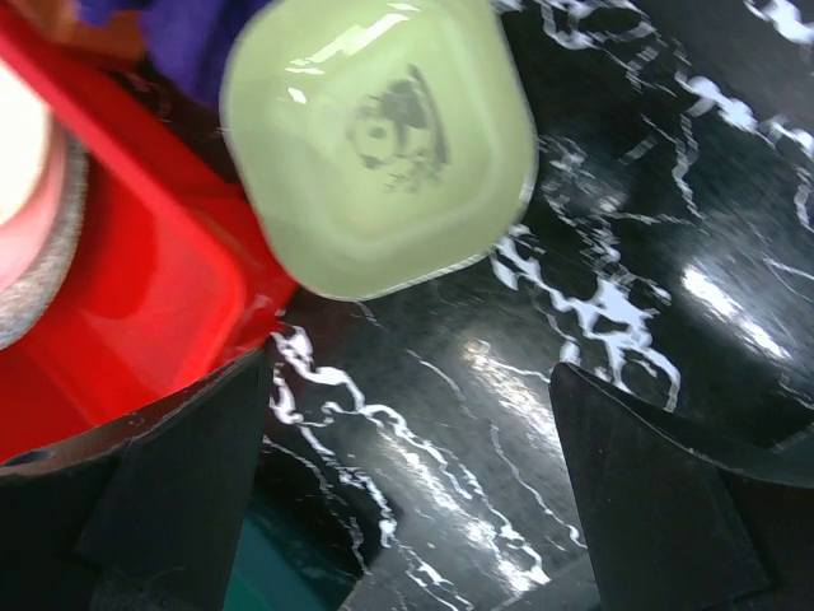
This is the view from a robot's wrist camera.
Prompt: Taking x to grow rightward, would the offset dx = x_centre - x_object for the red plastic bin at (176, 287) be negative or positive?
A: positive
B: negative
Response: A

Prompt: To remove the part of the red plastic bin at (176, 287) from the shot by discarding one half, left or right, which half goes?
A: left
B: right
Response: A

